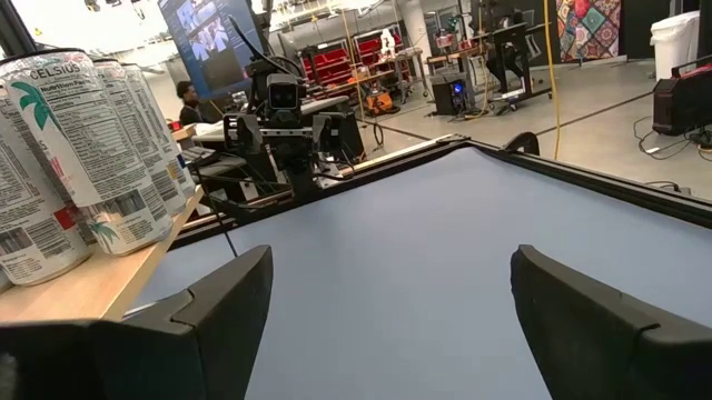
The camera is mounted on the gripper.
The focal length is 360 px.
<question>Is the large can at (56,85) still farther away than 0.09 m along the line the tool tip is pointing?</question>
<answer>yes</answer>
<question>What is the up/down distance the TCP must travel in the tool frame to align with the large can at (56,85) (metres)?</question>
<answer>up 0.045 m</answer>
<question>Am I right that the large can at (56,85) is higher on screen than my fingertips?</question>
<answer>yes</answer>
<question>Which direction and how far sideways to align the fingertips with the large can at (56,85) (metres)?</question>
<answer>left 0.220 m</answer>
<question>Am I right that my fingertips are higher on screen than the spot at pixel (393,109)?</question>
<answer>no</answer>
